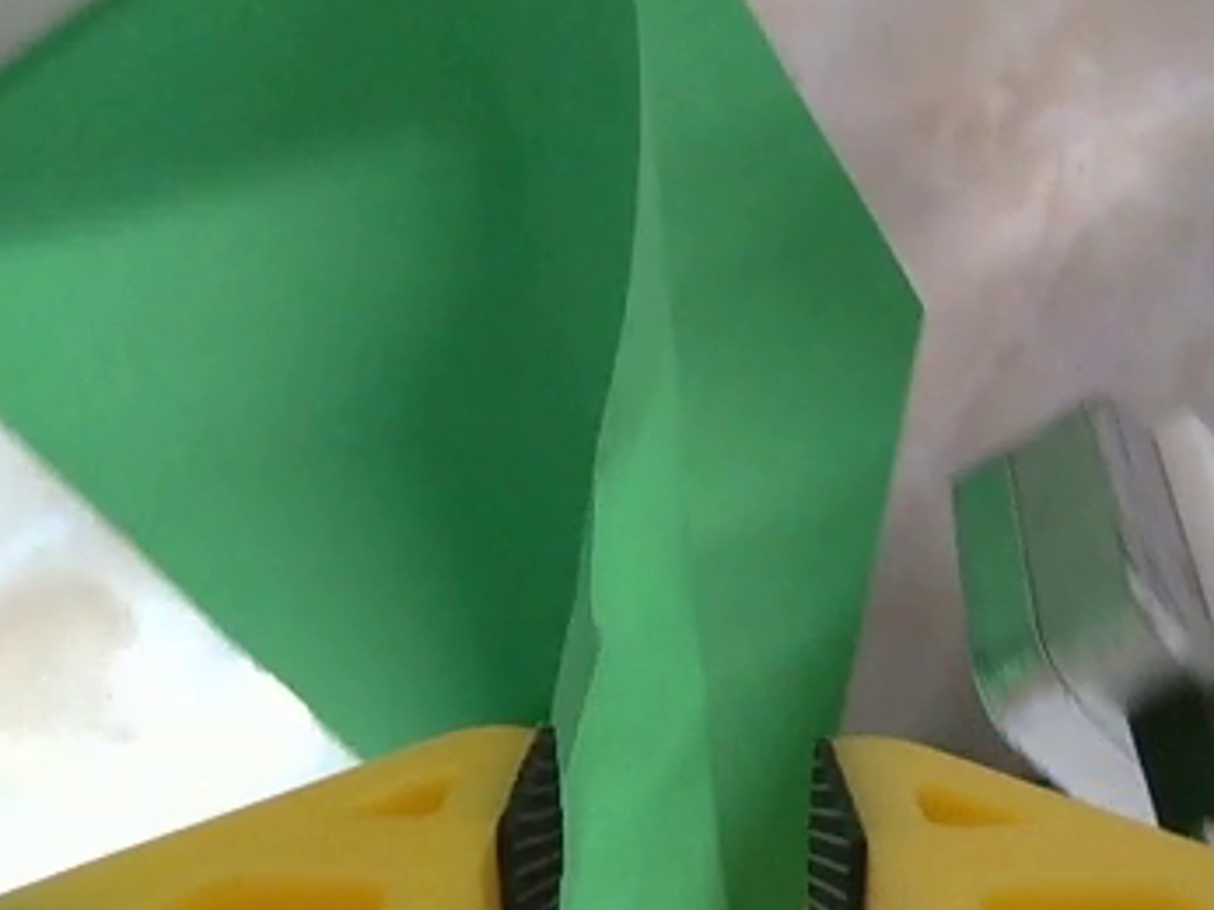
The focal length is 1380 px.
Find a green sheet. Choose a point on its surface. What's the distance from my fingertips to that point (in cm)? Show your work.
Where the fingertips would meet: at (688, 798), depth ≈ 9.4 cm
Green sheet: at (425, 264), depth ≈ 16.2 cm
Forward = object depth - fingertip depth = 16.2 - 9.4 = 6.8 cm
Right of the fingertips ≈ -3.0 cm
Down from the fingertips ≈ -3.8 cm
Straight-line distance = √(forward² + right² + down²) = √(6.8² + (-3.0)² + (-3.8)²) = 8.3 cm
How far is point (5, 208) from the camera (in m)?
0.135
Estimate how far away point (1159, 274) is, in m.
0.245
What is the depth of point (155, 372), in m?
0.146
